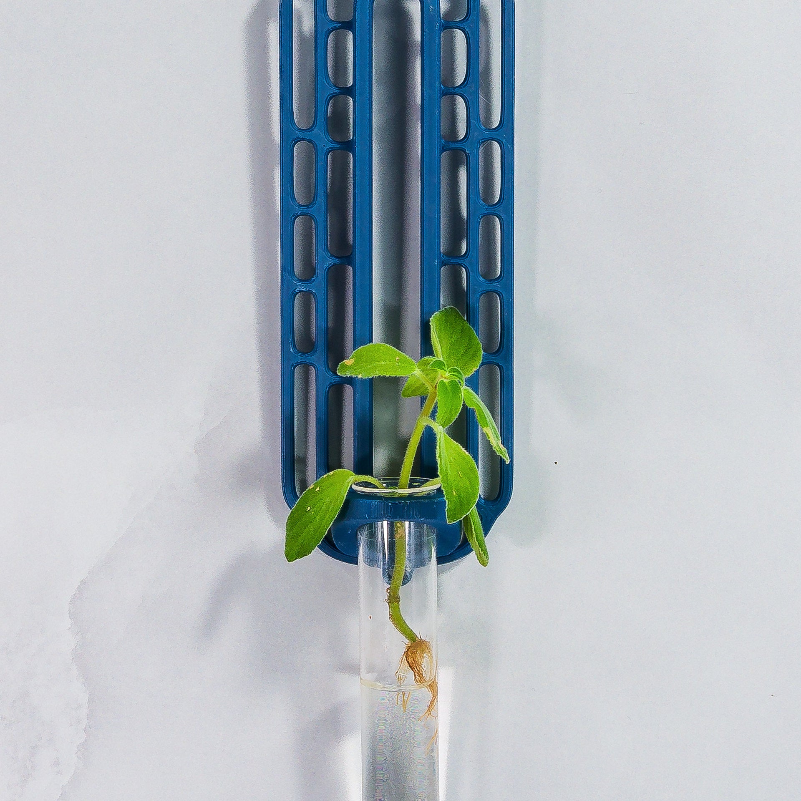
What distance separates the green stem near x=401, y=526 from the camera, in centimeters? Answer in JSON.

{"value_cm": 31.1}

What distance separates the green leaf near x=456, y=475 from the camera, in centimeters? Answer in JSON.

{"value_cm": 29.2}

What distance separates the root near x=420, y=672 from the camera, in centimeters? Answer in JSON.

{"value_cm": 31.0}

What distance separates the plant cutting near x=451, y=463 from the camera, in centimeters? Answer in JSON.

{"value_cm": 29.4}

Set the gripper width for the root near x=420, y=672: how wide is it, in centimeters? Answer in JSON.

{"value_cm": 1.3}

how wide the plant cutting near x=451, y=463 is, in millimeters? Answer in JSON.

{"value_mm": 54}

